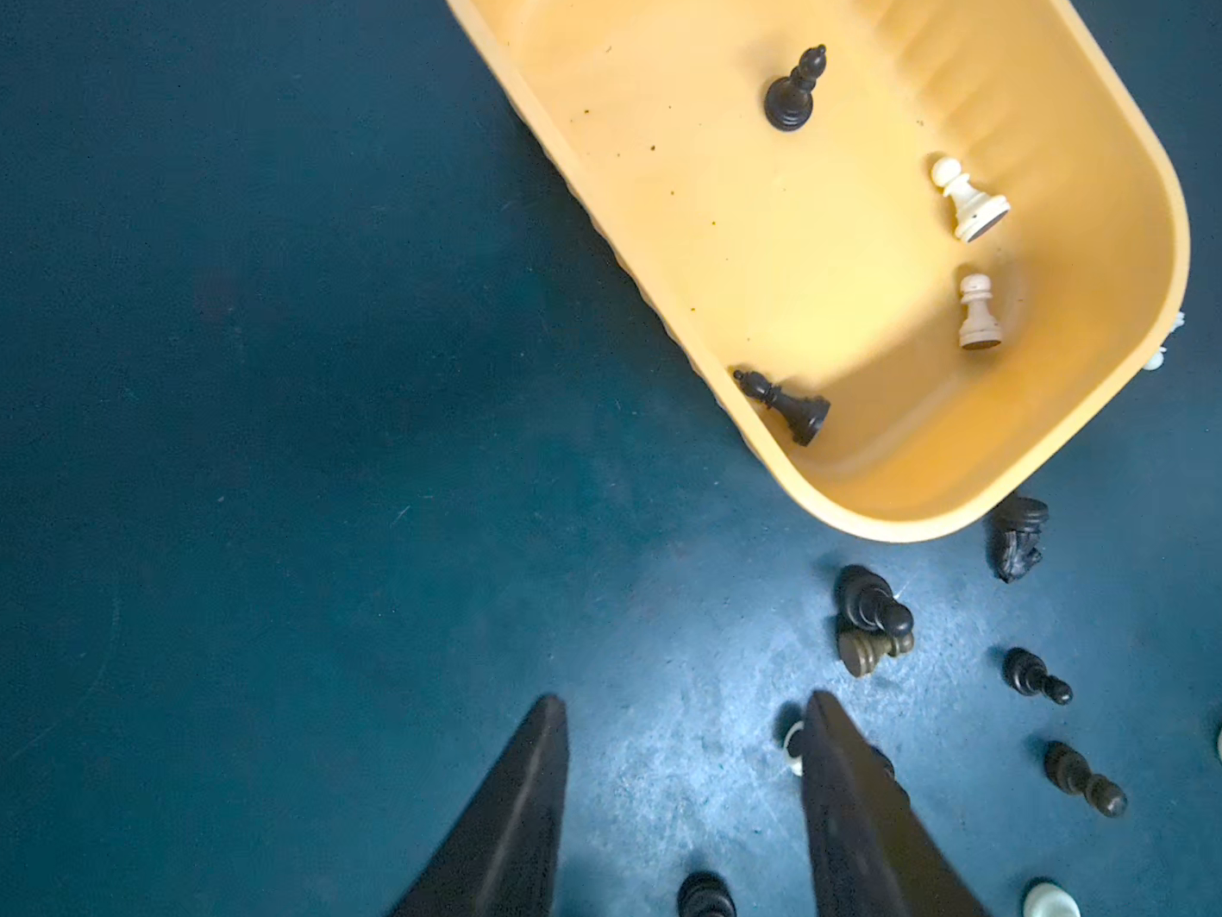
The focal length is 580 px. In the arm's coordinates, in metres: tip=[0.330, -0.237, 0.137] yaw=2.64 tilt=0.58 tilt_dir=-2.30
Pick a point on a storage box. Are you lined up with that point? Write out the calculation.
Storage box: pixel (760, 250)
Going straight down, the gripper lands at: (636, 587)
Gap right in the image ≈ 0.048 m
Gap up in the image ≈ 0.121 m
Image right, in the arm's axes = (cos(yaw), sin(yaw)) = (cos(2.64), sin(2.64)) = (-0.877, 0.481)
Image up, in the arm's axes = (-sin(yaw), cos(yaw)) = (-0.481, -0.877)
Move = gap right · image right + gap up · image up = 0.048 · (-0.877, 0.481) + 0.121 · (-0.481, -0.877) = (-0.100, -0.083) m
Target = tip + move = (0.330, -0.237) + (-0.100, -0.083) = (0.230, -0.320) m
Length of the move = √((-0.100)² + (-0.083)²) = 0.130 m
Lined up (within 0.02 m)? 0.130 ≥ 0.02, so no
